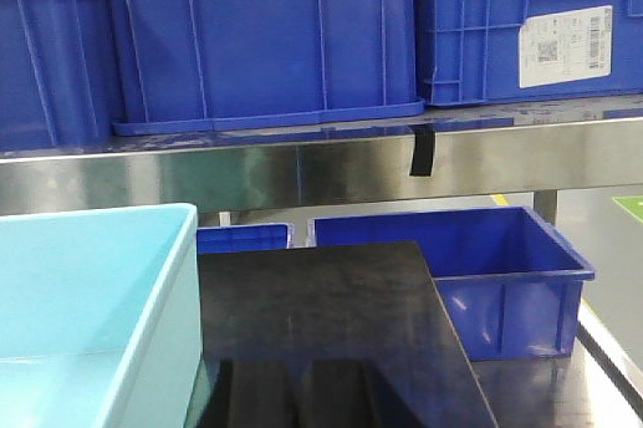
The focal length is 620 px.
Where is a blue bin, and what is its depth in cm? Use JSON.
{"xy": [287, 40], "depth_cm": 68.2}
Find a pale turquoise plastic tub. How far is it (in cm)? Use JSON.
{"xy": [50, 326], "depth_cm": 41.6}
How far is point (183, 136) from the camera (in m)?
0.66
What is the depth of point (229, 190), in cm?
55.0
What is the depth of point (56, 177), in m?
0.55
